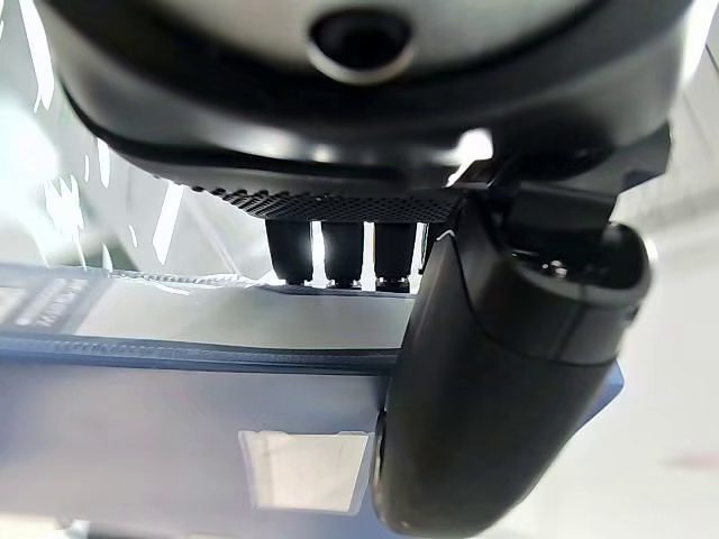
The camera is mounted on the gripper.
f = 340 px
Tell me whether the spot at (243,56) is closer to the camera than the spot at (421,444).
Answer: Yes
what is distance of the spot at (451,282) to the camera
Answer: About 6.5 centimetres
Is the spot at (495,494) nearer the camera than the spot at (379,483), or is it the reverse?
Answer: The spot at (495,494)
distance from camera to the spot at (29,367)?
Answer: About 9.6 centimetres
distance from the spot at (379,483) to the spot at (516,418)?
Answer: About 5.1 centimetres
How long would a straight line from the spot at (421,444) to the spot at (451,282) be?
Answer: About 4.0 centimetres
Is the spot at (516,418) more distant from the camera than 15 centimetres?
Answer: No
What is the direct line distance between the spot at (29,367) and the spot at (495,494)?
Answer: About 12.7 centimetres
